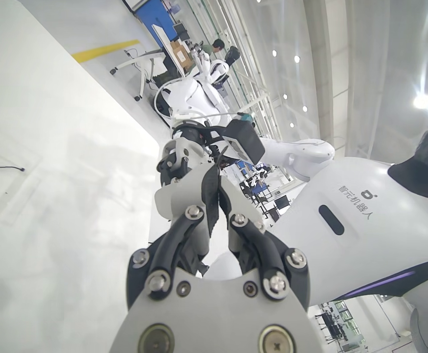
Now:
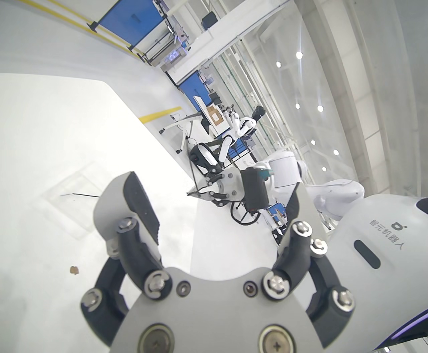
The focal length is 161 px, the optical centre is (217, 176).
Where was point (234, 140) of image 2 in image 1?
[204, 88]
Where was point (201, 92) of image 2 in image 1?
[164, 22]
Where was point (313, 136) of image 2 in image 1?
[285, 90]
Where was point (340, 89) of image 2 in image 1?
[319, 38]
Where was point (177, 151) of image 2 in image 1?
[136, 98]
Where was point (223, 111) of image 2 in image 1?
[191, 49]
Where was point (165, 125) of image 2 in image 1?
[118, 63]
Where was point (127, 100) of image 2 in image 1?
[63, 27]
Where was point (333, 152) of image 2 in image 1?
[302, 108]
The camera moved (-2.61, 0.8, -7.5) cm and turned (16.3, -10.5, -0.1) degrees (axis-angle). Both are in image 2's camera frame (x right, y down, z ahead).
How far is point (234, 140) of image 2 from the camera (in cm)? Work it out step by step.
In image 1: (204, 88)
Lens distortion: small
With the camera's turn undone = (204, 88) rotated by (-16.3, 10.5, 0.1) degrees = (234, 141)
Parallax in y = 141 - 140 = 1 px, too small to triangulate
Depth by eye ≈ 277.0 cm
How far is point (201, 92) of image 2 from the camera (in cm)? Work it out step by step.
In image 1: (164, 22)
Lens distortion: too large to triangulate
Depth by eye ≈ 503.2 cm
